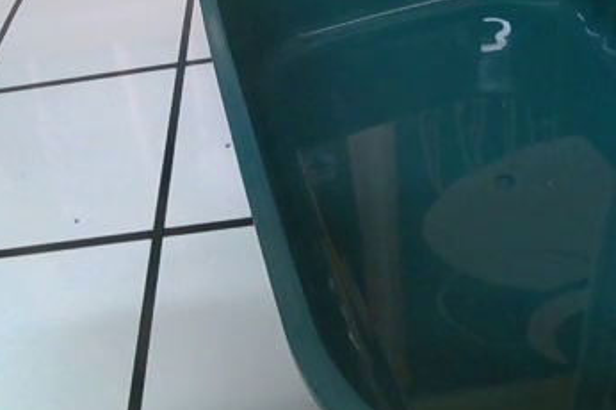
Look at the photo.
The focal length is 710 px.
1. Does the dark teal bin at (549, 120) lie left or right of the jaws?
Right.
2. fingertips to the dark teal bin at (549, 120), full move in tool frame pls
Right by 8.8 cm, down by 4.4 cm, forward by 16.2 cm.
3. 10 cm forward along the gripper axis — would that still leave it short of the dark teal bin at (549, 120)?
Yep.
